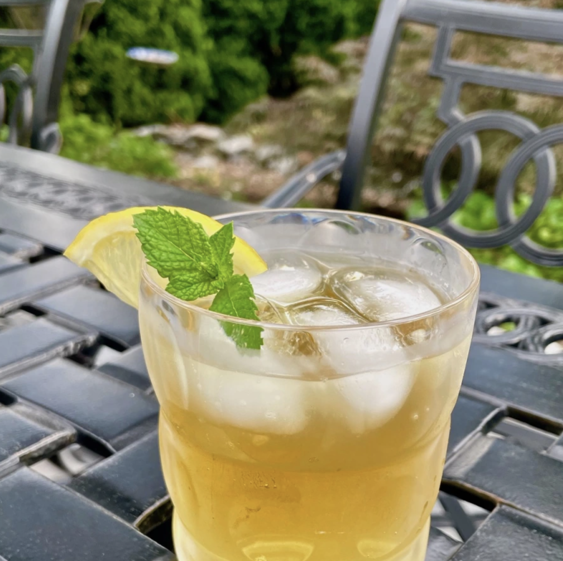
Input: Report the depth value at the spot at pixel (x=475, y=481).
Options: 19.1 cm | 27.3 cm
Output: 27.3 cm
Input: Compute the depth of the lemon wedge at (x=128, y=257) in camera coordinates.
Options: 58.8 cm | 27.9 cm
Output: 27.9 cm
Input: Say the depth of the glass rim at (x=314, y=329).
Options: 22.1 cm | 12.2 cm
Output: 22.1 cm
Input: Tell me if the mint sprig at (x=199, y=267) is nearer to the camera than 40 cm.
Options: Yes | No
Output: Yes
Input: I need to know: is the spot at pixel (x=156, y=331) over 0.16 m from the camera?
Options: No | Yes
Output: Yes
